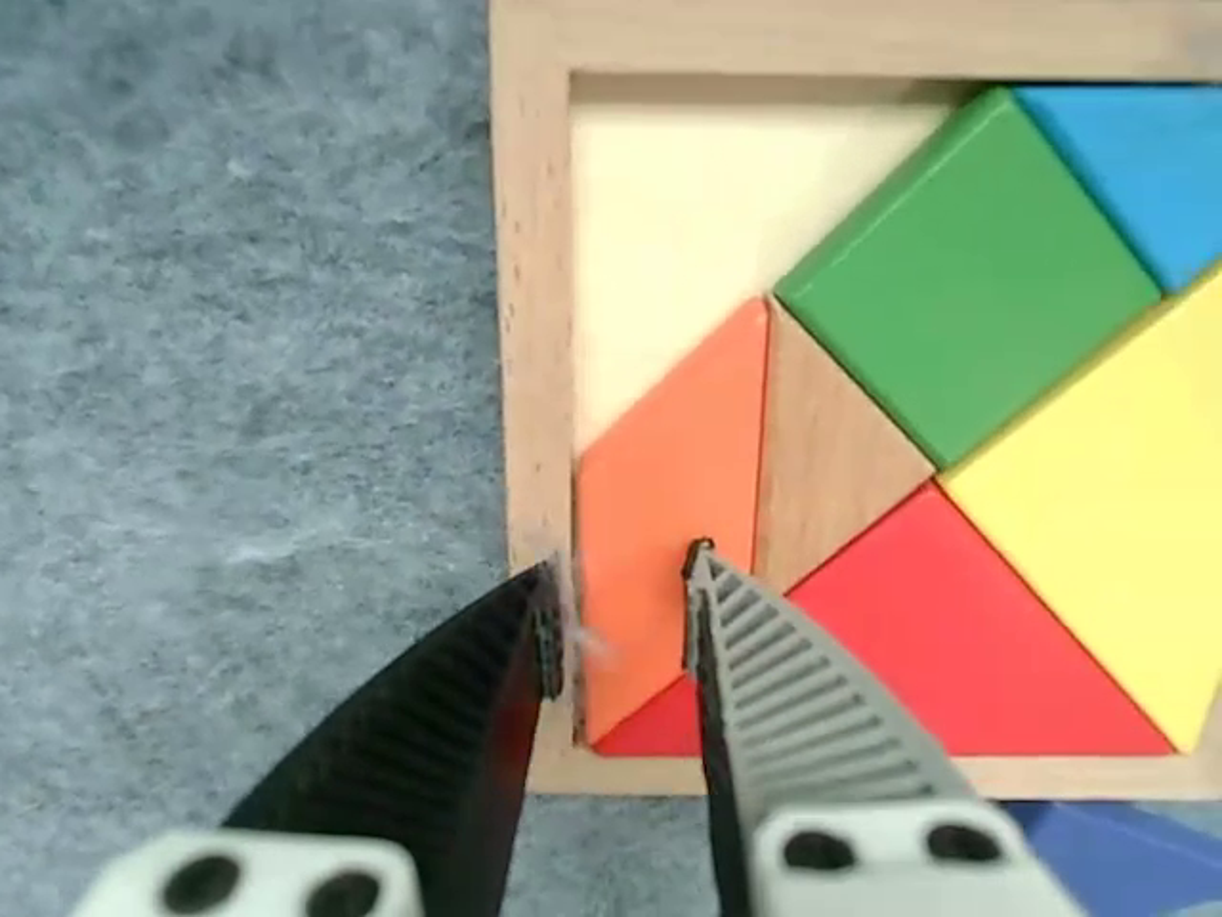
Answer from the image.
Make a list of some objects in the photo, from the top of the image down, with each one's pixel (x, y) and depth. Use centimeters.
1. blue triangle block: [1150, 157], 10.5 cm
2. green square block: [980, 272], 11.1 cm
3. wooden puzzle tray: [911, 314], 11.3 cm
4. wooden triangle block: [833, 463], 12.1 cm
5. orange parallelogram block: [680, 467], 12.3 cm
6. yellow block: [1106, 497], 12.3 cm
7. red triangle block: [923, 598], 12.9 cm
8. red triangle block: [669, 725], 14.0 cm
9. blue triangle block: [1114, 858], 14.9 cm

